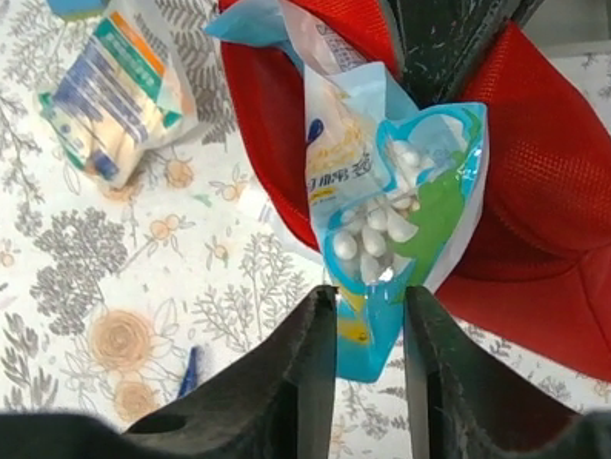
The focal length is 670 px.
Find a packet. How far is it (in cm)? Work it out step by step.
Pixel: (119, 103)
Endpoints: (57, 136), (171, 40)
Apparent span = sqrt((171 - 57)^2 + (136 - 40)^2) = 149 px
Physical span: about 9.2 cm
Depth = focal length * physical span / apparent span = 670 * 9.2 / 149 = 41.4 cm
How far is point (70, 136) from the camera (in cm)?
40.5
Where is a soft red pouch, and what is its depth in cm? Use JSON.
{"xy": [531, 288], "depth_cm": 20.8}
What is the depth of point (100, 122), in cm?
40.8
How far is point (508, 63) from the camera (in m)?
0.175
